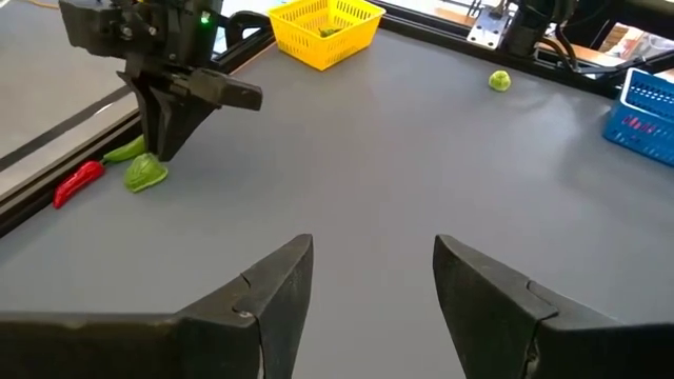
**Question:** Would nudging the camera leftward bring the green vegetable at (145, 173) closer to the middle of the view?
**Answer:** yes

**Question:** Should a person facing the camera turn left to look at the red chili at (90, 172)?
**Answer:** no

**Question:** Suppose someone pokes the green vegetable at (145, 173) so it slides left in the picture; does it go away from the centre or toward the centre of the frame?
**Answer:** away from the centre

